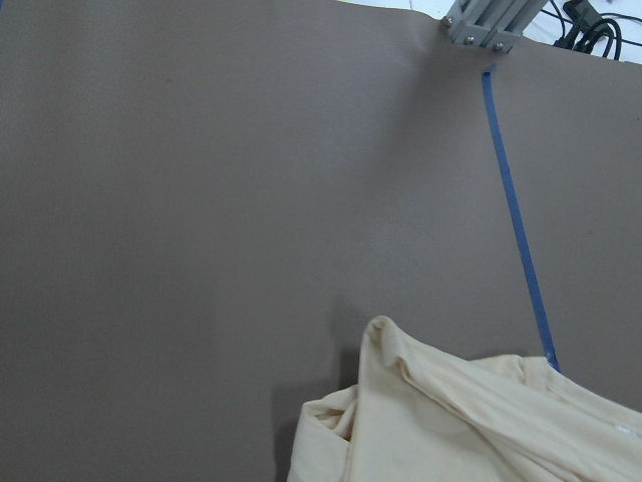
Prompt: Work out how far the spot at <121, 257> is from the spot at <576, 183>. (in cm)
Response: ~38.1cm

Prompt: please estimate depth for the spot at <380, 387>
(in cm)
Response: ~29.1cm

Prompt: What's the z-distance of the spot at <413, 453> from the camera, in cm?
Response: ~27.7cm

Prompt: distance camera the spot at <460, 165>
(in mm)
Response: ~388mm

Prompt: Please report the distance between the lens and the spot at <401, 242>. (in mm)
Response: ~343mm

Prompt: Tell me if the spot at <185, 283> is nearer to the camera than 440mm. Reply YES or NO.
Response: YES

